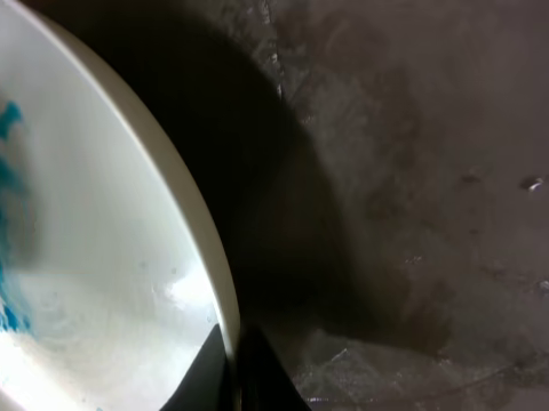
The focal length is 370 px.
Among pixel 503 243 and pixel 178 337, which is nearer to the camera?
pixel 503 243

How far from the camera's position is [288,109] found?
86mm

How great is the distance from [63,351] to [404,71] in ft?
0.449

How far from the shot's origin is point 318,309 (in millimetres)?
99

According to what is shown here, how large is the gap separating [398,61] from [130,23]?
0.221ft

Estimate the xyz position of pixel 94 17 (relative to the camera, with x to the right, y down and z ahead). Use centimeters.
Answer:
(-5.0, -5.2, 9.7)

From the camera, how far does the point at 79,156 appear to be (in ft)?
0.318

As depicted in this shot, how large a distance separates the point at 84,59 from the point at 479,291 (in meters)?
0.101

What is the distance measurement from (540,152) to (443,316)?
0.130 ft

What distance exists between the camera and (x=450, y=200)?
0.080m

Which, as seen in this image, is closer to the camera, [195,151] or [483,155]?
[483,155]

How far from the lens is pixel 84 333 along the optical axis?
11.8 cm

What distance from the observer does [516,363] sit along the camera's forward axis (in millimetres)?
85

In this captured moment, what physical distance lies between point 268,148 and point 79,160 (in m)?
0.052

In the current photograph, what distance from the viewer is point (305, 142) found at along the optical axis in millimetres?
87

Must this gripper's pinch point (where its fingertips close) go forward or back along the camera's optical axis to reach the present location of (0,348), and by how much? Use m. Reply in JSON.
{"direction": "forward", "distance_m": 0.046}

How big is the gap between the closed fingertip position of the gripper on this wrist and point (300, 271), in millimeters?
24

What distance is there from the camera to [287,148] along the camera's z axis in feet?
0.292

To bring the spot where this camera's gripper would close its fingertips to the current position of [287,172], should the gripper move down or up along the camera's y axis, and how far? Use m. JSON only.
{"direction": "up", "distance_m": 0.042}

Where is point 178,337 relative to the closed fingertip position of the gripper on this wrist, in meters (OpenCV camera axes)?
(-0.017, 0.002, 0.007)

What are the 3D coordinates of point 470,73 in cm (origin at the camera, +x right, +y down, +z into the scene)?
(3.6, -2.5, 7.2)

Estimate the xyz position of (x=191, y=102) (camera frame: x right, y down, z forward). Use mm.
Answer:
(-22, -27, 94)

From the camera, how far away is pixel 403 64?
75 millimetres

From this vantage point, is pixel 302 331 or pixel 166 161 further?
pixel 302 331

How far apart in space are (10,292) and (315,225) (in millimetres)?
118
